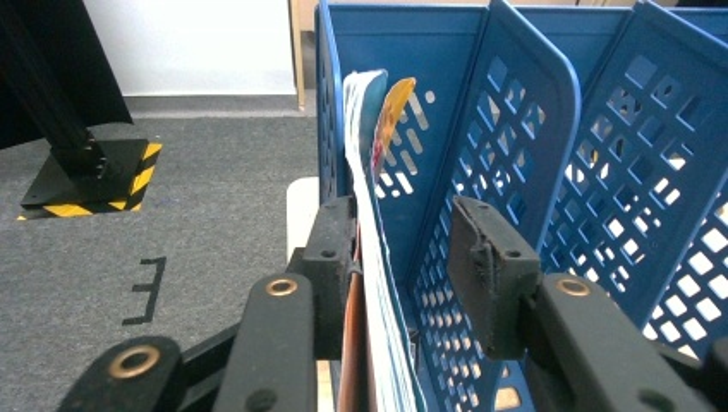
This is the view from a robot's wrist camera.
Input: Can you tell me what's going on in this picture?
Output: A dark two-fingered gripper is positioned around some thin books or magazines standing in a blue plastic holder, with a grey floor behind.
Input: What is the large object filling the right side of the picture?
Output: It is a blue plastic organizer with slots and perforated dividers.
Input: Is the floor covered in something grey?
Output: Yes, it's grey.
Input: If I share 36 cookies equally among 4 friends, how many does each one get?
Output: Each friend gets 9 cookies.
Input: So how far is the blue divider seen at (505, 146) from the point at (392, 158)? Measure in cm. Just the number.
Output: 8.3
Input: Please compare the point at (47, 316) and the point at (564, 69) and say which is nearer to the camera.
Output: point at (564, 69)
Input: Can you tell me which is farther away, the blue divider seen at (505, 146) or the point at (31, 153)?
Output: point at (31, 153)
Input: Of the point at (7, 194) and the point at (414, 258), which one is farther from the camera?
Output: point at (7, 194)
